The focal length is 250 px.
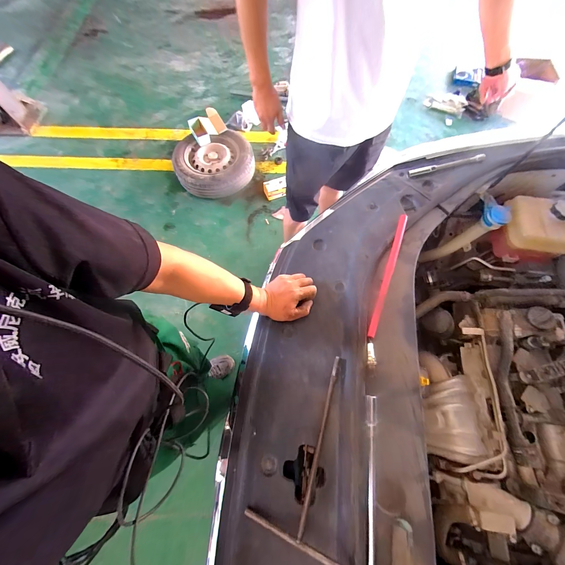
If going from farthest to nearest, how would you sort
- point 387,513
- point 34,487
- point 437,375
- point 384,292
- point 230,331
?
point 230,331
point 437,375
point 384,292
point 387,513
point 34,487

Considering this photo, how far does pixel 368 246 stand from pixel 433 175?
26.2cm

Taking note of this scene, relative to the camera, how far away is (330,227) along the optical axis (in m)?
0.614

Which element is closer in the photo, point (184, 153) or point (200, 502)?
point (200, 502)

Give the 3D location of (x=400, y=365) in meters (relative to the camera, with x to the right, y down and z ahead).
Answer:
(0.225, 0.159, 0.469)

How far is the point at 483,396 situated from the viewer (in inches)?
22.53

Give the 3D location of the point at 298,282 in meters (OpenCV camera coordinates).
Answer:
(0.035, 0.000, 0.531)

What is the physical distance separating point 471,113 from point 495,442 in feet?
8.307

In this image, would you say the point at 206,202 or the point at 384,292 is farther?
the point at 206,202

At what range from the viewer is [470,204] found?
0.749 m

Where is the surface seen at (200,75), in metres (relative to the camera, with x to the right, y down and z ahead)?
(-0.669, -1.685, 2.000)

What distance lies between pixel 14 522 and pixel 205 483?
105.1 cm

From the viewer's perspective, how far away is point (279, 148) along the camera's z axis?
5.967ft

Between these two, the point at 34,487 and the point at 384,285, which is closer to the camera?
the point at 34,487

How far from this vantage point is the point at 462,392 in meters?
0.560

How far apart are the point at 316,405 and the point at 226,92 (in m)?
2.413

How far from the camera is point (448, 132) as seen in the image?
206.3 cm

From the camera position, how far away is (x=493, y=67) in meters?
0.726

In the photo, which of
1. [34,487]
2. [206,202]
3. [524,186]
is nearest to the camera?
[34,487]

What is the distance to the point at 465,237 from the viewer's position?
26.94 inches

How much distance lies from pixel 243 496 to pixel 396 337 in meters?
0.411

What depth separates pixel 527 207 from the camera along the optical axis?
597 mm

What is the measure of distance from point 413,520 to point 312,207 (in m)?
0.941
